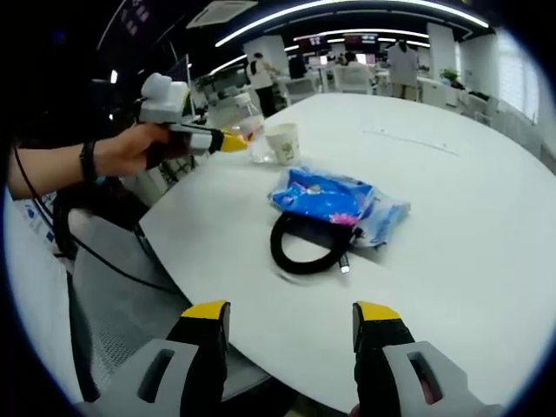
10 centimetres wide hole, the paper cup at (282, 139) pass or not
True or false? true
